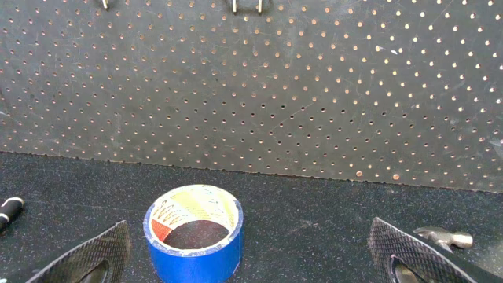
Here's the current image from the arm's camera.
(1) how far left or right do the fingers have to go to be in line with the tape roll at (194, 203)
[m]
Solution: Left 0.06 m.
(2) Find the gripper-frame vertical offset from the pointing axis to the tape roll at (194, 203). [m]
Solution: Down 0.11 m.
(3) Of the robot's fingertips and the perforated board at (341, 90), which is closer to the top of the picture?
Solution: The perforated board at (341, 90).
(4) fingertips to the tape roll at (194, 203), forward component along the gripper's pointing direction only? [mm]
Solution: 139 mm.
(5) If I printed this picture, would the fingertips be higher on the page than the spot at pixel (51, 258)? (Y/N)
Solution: Y.
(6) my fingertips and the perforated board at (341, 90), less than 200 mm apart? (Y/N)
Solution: N.
